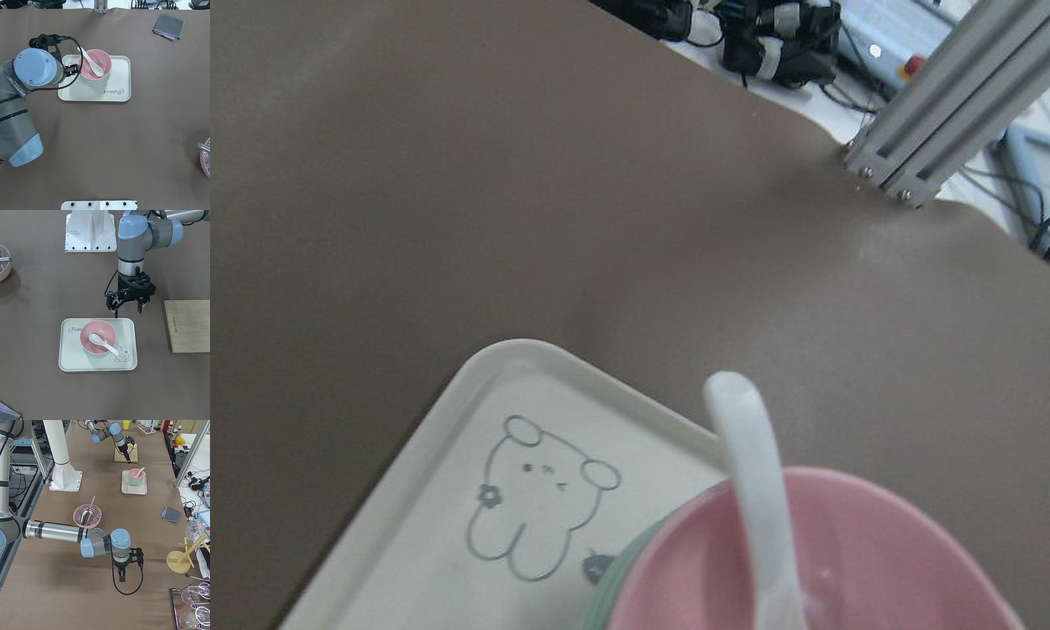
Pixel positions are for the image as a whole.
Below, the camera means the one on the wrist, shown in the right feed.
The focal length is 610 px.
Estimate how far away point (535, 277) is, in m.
0.338
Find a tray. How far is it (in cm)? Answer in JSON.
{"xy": [434, 526], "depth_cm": 26.8}
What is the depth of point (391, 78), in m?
0.378
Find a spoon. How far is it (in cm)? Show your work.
Location: (755, 487)
Edges: (739, 505), (787, 496)
Size in pixels = √((787 − 739)² + (505 − 496)²) = 49 px
Actual size ≈ 1.7 cm
Depth = focal length × actual size ÷ size in pixels = 610 × 1.7 ÷ 49 = 21.2 cm
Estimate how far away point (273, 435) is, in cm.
26.7
